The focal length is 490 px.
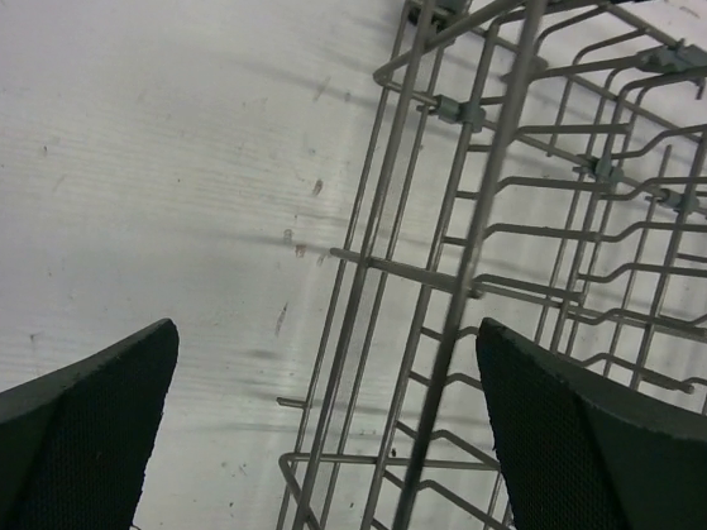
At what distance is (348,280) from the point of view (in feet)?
0.94

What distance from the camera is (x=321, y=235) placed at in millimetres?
279

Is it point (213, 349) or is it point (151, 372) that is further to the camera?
point (213, 349)

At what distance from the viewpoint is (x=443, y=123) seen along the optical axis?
0.30m

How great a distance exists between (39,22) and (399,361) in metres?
0.25

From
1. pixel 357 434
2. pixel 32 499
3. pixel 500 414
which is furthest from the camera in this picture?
pixel 357 434

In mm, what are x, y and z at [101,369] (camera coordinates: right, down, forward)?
(-52, 22, 100)

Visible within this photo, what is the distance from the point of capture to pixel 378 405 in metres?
0.30

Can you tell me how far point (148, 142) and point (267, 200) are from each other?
0.215ft

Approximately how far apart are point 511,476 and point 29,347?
229mm

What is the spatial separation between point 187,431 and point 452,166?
0.700 ft

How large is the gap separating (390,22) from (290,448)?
252 mm

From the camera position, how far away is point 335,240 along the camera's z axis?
0.28 metres

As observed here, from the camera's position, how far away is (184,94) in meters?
0.25

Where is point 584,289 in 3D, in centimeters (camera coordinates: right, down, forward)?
(15.4, 1.6, 32.7)

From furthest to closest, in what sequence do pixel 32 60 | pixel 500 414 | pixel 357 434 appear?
1. pixel 357 434
2. pixel 32 60
3. pixel 500 414

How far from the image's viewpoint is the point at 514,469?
111 millimetres

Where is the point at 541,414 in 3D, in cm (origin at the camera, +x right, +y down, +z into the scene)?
(3.8, 3.0, 10.0)

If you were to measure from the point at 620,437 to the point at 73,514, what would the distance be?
0.09 metres

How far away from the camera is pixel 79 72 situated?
23.1 cm

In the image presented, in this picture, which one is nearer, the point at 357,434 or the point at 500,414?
the point at 500,414

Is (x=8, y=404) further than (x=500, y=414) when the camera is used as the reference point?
No

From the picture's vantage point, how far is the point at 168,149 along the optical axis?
248mm
